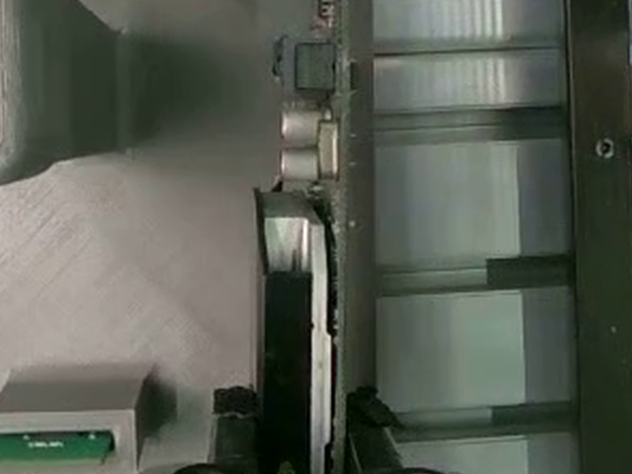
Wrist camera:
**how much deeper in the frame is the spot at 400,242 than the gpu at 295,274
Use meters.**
0.091

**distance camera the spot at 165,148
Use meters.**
0.213

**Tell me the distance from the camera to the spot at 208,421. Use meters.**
0.223

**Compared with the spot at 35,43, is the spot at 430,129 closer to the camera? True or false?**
False.

